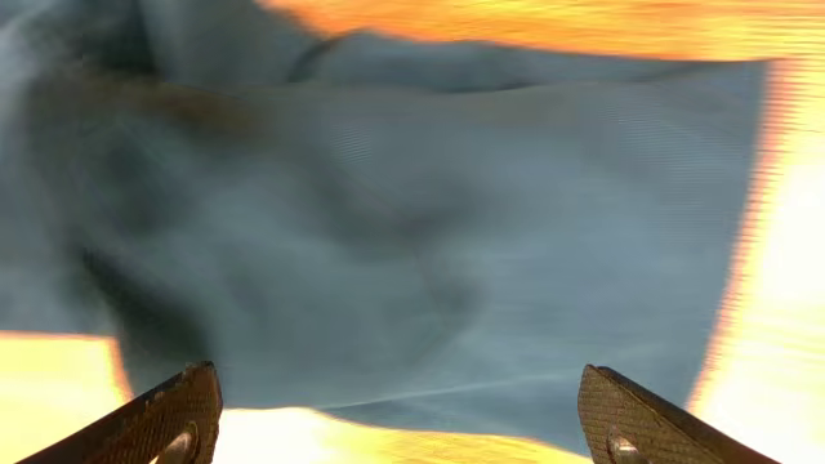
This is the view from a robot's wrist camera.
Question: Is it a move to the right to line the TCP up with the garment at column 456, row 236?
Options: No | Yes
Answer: Yes

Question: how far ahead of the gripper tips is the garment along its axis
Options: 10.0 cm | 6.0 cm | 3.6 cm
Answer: 10.0 cm

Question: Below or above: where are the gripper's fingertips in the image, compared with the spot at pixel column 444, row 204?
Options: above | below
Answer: below

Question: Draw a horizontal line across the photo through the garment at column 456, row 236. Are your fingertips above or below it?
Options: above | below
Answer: below

